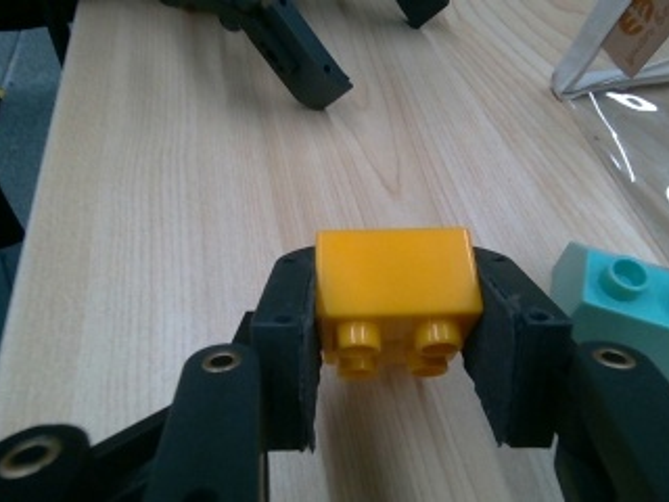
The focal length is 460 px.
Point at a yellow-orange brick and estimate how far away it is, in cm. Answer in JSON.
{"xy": [396, 287], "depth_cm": 8.6}
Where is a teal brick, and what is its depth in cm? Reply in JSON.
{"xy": [649, 304], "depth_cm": 10.3}
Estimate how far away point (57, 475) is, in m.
0.051
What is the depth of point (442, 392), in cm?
12.0
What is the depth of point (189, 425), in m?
0.056
